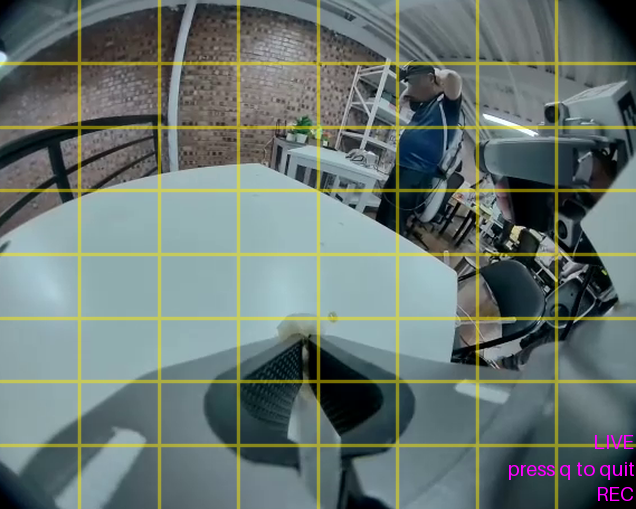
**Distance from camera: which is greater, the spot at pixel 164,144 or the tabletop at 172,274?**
The spot at pixel 164,144.

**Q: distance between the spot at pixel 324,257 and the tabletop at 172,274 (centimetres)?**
16cm.

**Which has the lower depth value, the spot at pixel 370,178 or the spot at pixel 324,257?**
The spot at pixel 324,257.

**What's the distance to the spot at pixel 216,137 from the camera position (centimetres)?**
154cm.

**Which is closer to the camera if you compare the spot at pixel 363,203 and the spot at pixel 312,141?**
The spot at pixel 363,203.

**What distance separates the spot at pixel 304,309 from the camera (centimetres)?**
14cm.

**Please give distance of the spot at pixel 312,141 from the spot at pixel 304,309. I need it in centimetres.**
196cm.

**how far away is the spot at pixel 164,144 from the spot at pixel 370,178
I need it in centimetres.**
226cm.

